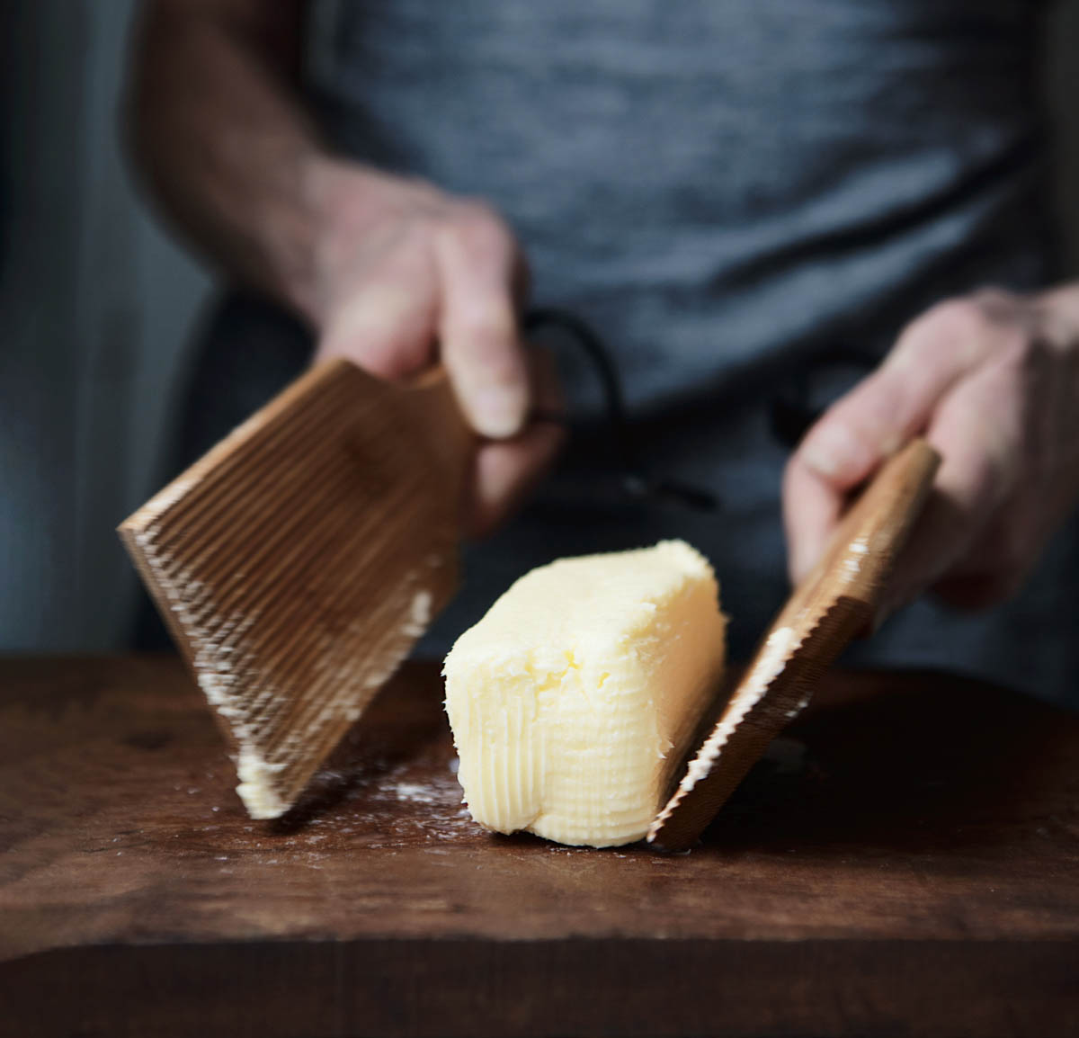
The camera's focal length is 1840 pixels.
need width of the butter block at (x=586, y=692)
Spell it out.
sixty-five millimetres
Teleop here, how wide is the grooved wooden paddle at (x=307, y=561) so I can set the jaws? Spell it out.
ninety millimetres
